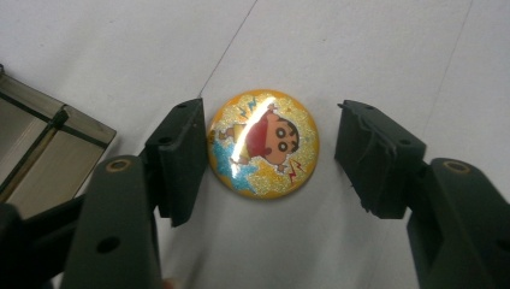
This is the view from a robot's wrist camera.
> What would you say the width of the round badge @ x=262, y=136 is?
0.043 meters
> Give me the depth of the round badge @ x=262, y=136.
0.101 meters
